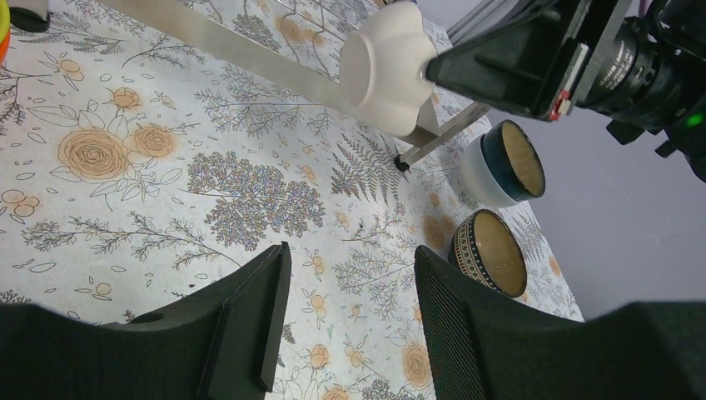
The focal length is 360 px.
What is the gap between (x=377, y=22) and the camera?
0.25 meters

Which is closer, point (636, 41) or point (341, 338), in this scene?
point (636, 41)

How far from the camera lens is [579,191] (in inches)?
28.61

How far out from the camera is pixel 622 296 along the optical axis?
69.5cm

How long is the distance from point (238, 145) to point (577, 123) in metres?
0.69

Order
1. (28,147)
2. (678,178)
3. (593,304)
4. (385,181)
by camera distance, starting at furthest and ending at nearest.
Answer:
(593,304), (678,178), (385,181), (28,147)

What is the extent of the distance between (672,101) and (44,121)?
17.13 inches

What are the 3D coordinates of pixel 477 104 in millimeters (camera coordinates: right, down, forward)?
(130, -105, 379)

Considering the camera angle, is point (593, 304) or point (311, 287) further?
point (593, 304)

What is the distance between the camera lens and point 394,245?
405mm

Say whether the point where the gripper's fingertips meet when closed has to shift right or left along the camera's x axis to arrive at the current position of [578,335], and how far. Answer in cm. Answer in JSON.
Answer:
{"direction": "right", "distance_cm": 2.9}

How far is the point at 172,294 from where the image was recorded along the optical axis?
9.35 inches

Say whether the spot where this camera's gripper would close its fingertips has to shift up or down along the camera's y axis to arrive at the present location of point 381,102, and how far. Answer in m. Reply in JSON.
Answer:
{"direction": "up", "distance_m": 0.091}

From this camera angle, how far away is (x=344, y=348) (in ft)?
1.01

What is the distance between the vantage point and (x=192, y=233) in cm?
26.3

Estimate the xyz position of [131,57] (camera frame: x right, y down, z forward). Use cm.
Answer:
(-18.2, -12.0, 28.9)

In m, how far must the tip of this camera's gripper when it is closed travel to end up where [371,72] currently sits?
0.14

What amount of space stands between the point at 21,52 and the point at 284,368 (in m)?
0.28

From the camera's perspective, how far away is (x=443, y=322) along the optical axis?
0.317ft

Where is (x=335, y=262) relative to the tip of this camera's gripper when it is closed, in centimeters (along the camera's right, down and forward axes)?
(-1.6, 3.7, 19.1)

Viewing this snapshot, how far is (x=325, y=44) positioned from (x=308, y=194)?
0.804ft

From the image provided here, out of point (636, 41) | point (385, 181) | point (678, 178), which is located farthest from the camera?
point (678, 178)

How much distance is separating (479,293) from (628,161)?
0.76 metres

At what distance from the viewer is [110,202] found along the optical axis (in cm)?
23.6

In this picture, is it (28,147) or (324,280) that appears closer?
(28,147)

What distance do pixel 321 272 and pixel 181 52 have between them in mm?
237

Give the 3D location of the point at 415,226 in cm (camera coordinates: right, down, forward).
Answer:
(7.6, 2.8, 44.7)
